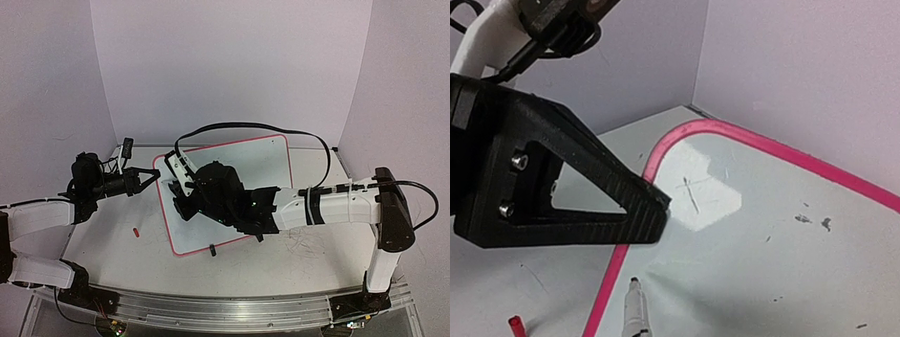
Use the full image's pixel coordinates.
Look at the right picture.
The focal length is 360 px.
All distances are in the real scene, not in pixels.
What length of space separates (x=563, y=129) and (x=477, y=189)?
0.044 metres

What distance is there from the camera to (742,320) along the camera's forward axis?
0.142 meters

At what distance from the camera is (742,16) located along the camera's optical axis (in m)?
0.639

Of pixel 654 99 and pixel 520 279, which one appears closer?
pixel 520 279

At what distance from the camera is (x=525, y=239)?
141mm

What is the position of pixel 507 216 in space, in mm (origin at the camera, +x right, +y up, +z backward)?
(-69, -19, -137)

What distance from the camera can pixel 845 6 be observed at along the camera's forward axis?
495 mm

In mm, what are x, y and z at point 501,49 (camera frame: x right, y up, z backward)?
(-76, 55, -144)

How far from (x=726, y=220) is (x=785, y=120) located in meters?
0.559

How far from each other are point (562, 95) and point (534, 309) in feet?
1.128

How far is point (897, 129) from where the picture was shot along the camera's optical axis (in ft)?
1.658

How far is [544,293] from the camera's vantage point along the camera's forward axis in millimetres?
367

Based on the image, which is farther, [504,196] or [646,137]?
[646,137]

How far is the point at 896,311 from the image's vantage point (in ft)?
0.416

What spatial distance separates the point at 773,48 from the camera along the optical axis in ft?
2.035

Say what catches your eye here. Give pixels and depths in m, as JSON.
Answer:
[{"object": "marker", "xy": [637, 329], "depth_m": 0.107}]

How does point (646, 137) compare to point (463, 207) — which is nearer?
point (463, 207)

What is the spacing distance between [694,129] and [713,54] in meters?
0.620
